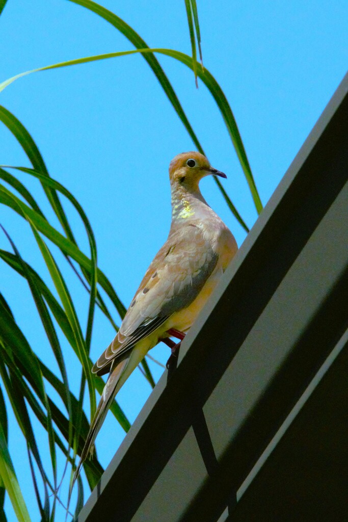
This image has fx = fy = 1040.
In real life, the bird is about 27.0 centimeters long.
From where the picture was taken, the bird is about 83.1 centimeters away.
